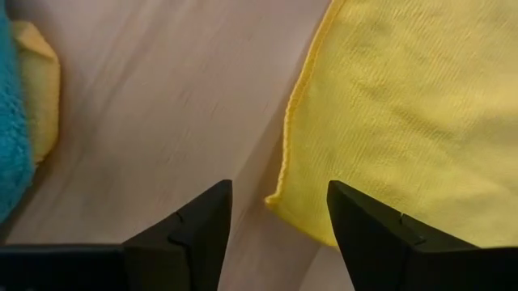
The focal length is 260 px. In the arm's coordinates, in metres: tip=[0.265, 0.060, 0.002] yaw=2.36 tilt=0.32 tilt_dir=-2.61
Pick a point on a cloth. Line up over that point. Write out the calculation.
Cloth: at (17, 168)
Where the gripper would land: (279, 186)
Error right in the picture ≈ -0.098 m
Error up in the picture ≈ 0.012 m
Picture right, in the arm's axes = (cos(yaw), sin(yaw)) = (cos(2.36), sin(2.36)) = (-0.710, 0.704)
Picture up, in the arm's axes = (-sin(yaw), cos(yaw)) = (-0.704, -0.710)
Move = error right * picture right + error up * picture up = -0.098 * (-0.710, 0.704) + 0.012 * (-0.704, -0.710) = (0.061, -0.078) m
Target = tip + move = (0.265, 0.060) + (0.061, -0.078) = (0.326, -0.018) m
Distance to move = sqrt(0.061^2 + (-0.078)^2) = 0.099 m
Lined up before moving (within 0.02 m)? 0.099 >= 0.02, so no
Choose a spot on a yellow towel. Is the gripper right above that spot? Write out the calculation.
Yellow towel: at (38, 59)
Where the gripper would land: (279, 186)
Error right in the picture ≈ -0.101 m
Error up in the picture ≈ 0.056 m
Picture right, in the arm's axes = (cos(yaw), sin(yaw)) = (cos(2.36), sin(2.36)) = (-0.710, 0.704)
Picture up, in the arm's axes = (-sin(yaw), cos(yaw)) = (-0.704, -0.710)
Move = error right * picture right + error up * picture up = -0.101 * (-0.710, 0.704) + 0.056 * (-0.704, -0.710) = (0.032, -0.111) m
Target = tip + move = (0.265, 0.060) + (0.032, -0.111) = (0.297, -0.051) m
Distance to move = sqrt(0.032^2 + (-0.111)^2) = 0.116 m
Lined up (within 0.02 m)? 0.116 >= 0.02, so no
